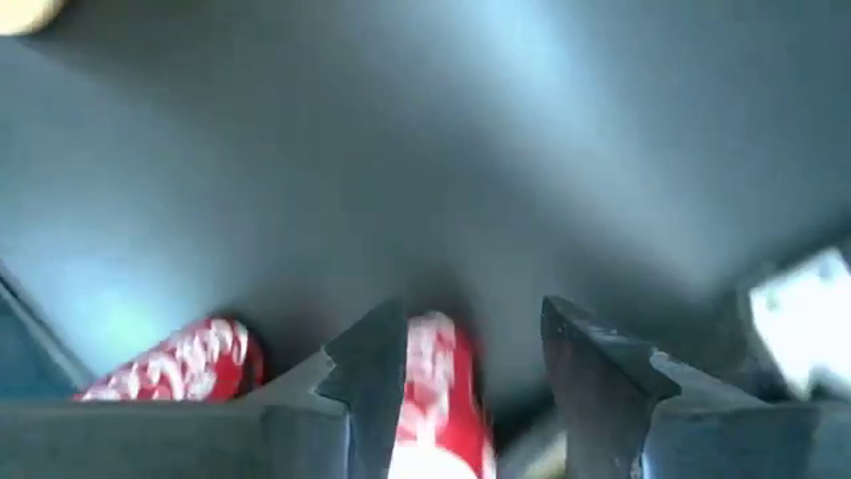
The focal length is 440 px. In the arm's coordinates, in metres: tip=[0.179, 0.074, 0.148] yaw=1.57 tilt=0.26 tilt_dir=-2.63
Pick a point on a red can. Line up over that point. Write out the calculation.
Red can: pixel (202, 366)
Where the gripper would land: (484, 239)
Offset right in the picture: about -0.147 m
Offset up in the picture: about -0.064 m
Picture right, in the arm's axes = (cos(yaw), sin(yaw)) = (cos(1.57), sin(1.57)) = (0.001, 1.000)
Picture up, in the arm's axes = (-sin(yaw), cos(yaw)) = (-1.000, 0.001)
Move = offset right * picture right + offset up * picture up = -0.147 * (0.001, 1.000) + (-0.064) * (-1.000, 0.001) = (0.064, -0.147) m
Target = tip + move = (0.179, 0.074) + (0.064, -0.147) = (0.243, -0.073) m
Length of the move = sqrt(0.064^2 + (-0.147)^2) = 0.160 m
Lined up before the move (within 0.02 m)? 0.160 >= 0.02, so no
